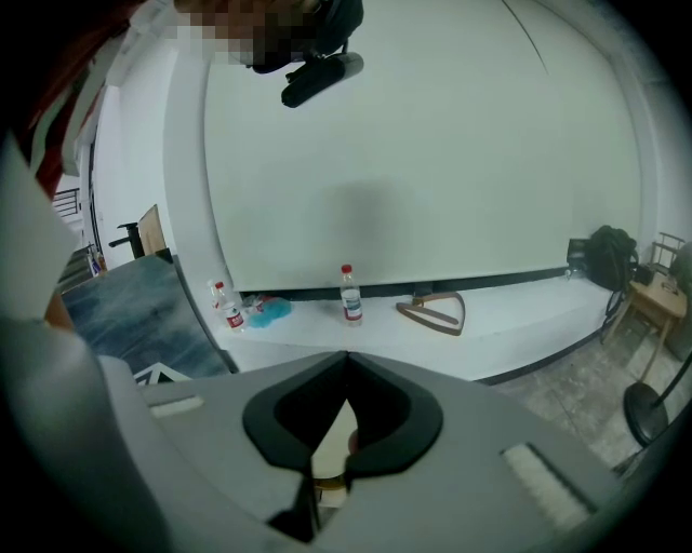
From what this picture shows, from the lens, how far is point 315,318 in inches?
25.74

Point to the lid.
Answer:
[321,454]

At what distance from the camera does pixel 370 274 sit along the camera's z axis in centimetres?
61.0

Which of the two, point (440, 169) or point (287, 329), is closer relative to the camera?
point (440, 169)

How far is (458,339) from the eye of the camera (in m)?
0.433

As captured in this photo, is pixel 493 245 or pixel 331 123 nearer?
pixel 331 123

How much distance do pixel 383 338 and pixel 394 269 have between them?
250 mm

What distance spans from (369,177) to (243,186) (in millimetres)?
480

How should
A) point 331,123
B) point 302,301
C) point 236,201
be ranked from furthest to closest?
1. point 302,301
2. point 236,201
3. point 331,123

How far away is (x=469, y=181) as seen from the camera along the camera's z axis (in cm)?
43.2

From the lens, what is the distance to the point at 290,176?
50.2cm

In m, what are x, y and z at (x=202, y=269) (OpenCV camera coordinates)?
(-0.636, -0.018, 0.575)

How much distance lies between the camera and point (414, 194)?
0.481 metres

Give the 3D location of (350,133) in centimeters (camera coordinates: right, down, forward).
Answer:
(1.0, -45.0, 42.6)

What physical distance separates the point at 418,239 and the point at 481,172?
335 mm

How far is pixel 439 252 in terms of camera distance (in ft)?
1.779

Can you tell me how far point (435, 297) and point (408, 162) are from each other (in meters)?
0.528

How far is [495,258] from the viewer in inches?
20.19
